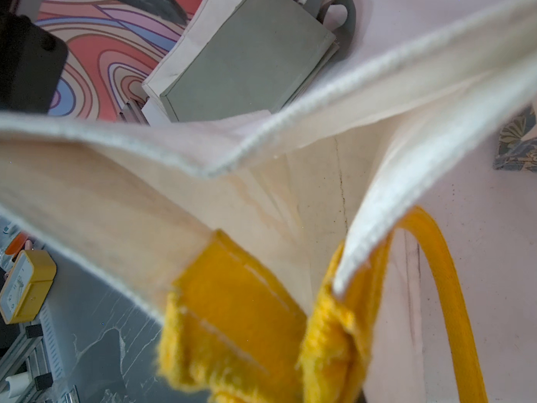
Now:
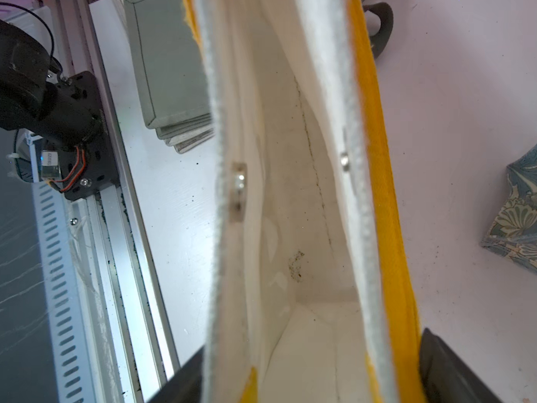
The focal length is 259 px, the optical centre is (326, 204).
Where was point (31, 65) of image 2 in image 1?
moved
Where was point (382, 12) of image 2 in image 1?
[344, 1]
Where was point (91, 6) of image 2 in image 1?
[142, 109]
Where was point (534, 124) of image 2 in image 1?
hidden
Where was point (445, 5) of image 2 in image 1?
out of view
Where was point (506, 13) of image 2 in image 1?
out of view
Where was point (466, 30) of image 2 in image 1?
out of view
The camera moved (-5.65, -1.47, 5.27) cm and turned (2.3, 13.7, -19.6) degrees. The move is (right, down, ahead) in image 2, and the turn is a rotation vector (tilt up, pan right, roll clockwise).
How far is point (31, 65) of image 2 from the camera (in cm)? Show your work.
Match in image 1: it moved, so can't triangulate
Estimated depth ~ 29.1 cm
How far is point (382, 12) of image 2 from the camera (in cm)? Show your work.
Match in image 1: (344, 1)
Lens distortion: small, but non-square pixels can throw off triangulation
Estimated depth ~ 37.3 cm
